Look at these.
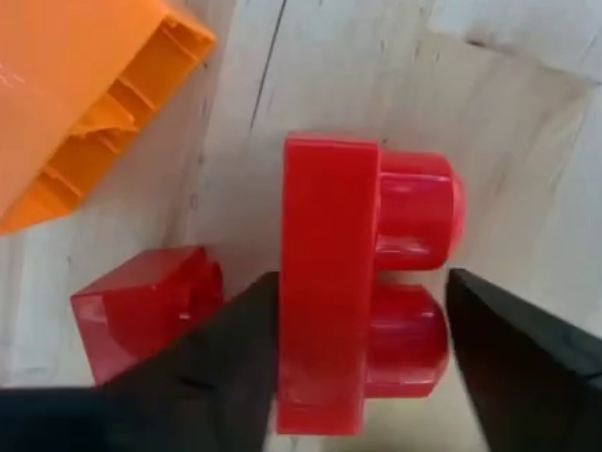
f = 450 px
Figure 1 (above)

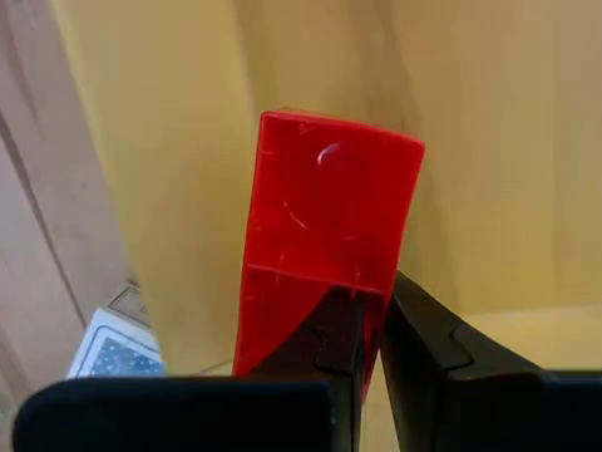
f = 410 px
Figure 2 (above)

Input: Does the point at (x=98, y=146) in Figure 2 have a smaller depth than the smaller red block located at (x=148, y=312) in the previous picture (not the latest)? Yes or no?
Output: No
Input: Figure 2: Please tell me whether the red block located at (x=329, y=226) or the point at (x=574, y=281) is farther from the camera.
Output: The point at (x=574, y=281)
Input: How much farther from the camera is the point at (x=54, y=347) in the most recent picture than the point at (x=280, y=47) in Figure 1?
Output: 6.1 cm
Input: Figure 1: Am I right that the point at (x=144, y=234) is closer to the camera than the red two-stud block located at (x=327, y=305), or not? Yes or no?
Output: No
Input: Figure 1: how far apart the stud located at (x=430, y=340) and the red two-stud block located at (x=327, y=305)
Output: 2.6 cm
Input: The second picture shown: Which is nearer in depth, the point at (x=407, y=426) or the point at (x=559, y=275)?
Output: The point at (x=407, y=426)
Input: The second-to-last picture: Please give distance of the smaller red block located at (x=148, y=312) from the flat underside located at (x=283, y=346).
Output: 2.9 cm
